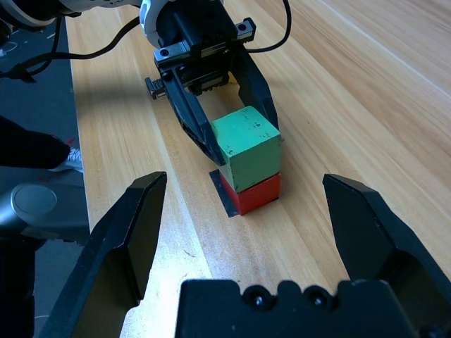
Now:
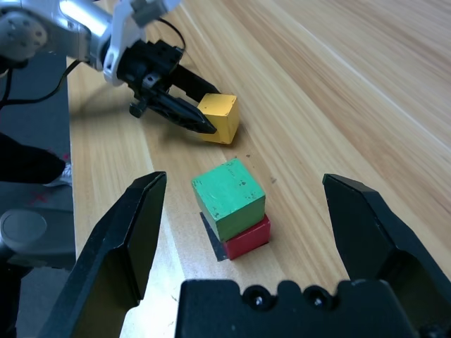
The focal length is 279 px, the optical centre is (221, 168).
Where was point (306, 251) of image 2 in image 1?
[316, 204]
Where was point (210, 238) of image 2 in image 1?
[220, 196]
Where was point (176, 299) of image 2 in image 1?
[189, 253]
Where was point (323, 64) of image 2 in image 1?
[329, 26]
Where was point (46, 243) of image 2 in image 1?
[58, 216]
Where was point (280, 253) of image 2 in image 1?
[290, 208]
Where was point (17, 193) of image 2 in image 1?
[24, 178]
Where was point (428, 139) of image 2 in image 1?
[438, 94]
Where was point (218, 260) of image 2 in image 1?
[229, 216]
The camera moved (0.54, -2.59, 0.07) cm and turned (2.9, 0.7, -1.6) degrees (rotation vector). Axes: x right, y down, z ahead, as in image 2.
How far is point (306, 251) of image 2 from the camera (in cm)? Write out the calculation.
Same point in image 1: (316, 204)
Lens distortion: small
Without the rotation = (316, 204) rotated by (-2.9, -0.7, 1.6) degrees = (312, 221)
Shift in y = 221 - 251 = -30 px
Pixels from centre = 221 - 168 = 53 px
Depth = (focal length * move down - pixels from centre * move ahead) / shift = (279 * (-2.59) - 53 * 0.07) / (-30) = (-722.61 - 3.71) / (-30) = -726.32 / (-30) = 24.2 cm
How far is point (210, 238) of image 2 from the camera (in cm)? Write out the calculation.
Same point in image 1: (220, 196)
Lens distortion: small
Without the rotation = (220, 196) rotated by (-2.9, -0.7, 1.6) degrees = (216, 210)
Shift in y = 210 - 238 = -28 px
Pixels from centre = 210 - 168 = 42 px
Depth = (focal length * move down - pixels from centre * move ahead) / shift = (279 * (-2.59) - 42 * 0.07) / (-28) = (-722.61 - 2.94) / (-28) = -725.55 / (-28) = 25.9 cm
